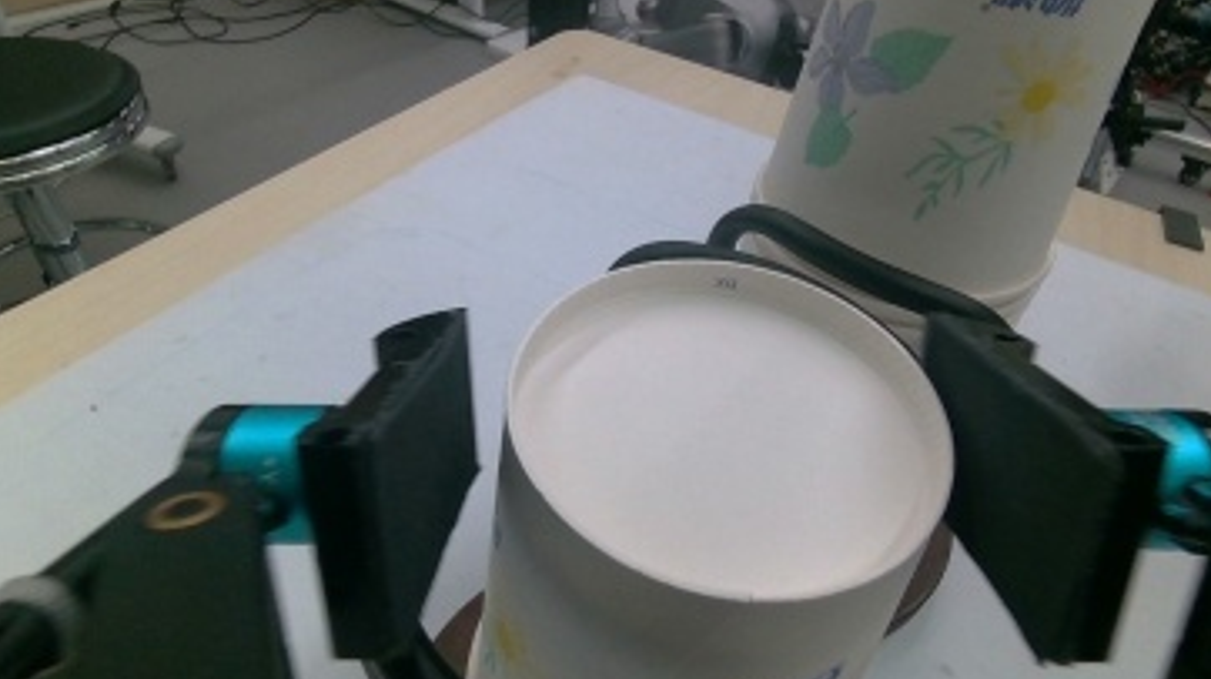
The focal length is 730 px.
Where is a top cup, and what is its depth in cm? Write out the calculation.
Position in the image: (724, 456)
Opposite edges: (501, 486), (922, 545)
Size in pixels = √((922 − 501)² + (545 − 486)²) = 425 px
True size ≈ 4.2 cm
Distance = focal length × true size ÷ size in pixels = 730 × 4.2 ÷ 425 = 7.2 cm
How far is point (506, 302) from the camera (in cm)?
31.3
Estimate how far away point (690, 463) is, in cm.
7.6
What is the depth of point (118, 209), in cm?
132.0
